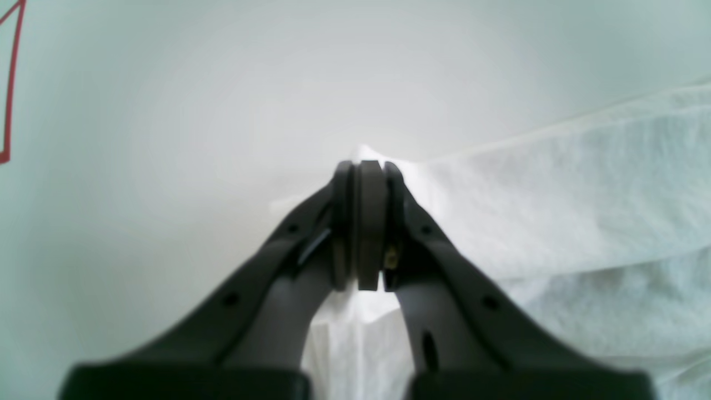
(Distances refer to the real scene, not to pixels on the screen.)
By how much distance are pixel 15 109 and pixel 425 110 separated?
32.6cm

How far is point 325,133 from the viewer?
17.1cm

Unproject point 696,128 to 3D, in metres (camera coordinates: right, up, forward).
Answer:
(0.150, 0.034, 0.132)

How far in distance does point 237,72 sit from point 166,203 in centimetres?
9.5

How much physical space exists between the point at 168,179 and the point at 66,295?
0.112 metres

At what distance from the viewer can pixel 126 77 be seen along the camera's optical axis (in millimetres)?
212

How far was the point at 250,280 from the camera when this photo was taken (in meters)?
0.066

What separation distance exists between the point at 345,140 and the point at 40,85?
26.2cm

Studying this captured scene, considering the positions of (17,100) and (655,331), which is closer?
(655,331)

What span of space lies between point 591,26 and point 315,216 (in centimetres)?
16.7

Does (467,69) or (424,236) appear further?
(467,69)

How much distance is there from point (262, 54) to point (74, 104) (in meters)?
0.159

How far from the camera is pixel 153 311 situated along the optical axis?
184 mm

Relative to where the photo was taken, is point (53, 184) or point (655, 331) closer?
point (655, 331)

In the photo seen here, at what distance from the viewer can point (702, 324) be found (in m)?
0.124

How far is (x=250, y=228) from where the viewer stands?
0.174 metres

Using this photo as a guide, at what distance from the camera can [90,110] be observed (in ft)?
0.713

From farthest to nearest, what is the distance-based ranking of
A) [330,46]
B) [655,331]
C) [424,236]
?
[330,46], [655,331], [424,236]

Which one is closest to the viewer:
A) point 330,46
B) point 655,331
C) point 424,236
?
point 424,236

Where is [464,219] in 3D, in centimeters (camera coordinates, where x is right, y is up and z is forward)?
(5.0, -0.8, 14.7)

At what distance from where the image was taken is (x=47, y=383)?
19.8 centimetres

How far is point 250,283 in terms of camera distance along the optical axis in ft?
0.215

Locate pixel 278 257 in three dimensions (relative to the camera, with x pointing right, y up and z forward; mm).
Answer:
(-20, -13, 74)
